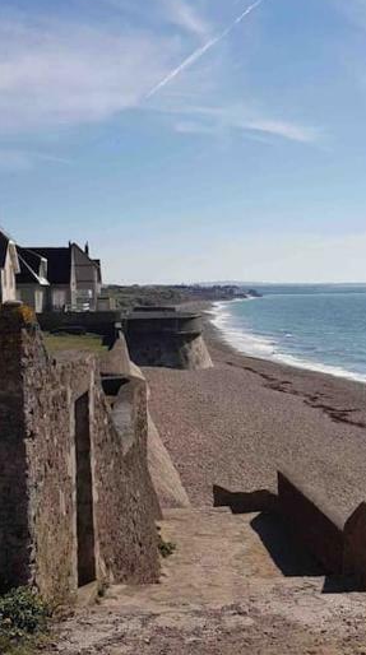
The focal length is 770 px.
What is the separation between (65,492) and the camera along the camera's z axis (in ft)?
24.6

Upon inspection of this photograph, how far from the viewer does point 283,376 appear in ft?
163

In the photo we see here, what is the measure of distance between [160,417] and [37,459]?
83.4 feet

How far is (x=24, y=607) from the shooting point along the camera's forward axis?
607 cm

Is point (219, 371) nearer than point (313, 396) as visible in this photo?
No

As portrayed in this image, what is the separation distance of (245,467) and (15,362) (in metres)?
19.0

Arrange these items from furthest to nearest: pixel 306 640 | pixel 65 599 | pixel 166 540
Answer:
pixel 166 540 → pixel 65 599 → pixel 306 640

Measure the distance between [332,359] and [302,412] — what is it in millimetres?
30130

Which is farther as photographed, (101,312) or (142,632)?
(101,312)

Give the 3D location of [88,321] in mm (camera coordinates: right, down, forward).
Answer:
(-4570, -229, 38118)

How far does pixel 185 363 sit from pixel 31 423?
4225 centimetres

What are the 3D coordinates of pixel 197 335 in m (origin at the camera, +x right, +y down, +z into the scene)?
(0.95, 0.60, 51.18)

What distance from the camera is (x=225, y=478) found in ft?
75.3

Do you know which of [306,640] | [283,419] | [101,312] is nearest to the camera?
[306,640]

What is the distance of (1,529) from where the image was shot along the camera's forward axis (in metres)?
6.26

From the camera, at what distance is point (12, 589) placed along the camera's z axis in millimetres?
6197

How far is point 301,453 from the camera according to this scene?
26897mm

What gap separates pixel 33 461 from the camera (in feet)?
21.0

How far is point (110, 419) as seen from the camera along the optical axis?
387 inches

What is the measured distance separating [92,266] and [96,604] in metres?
54.7

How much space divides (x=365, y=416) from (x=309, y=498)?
22.9 m

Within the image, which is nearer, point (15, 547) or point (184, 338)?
point (15, 547)

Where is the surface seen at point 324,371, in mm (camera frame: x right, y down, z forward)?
(10088, 3170, 54401)
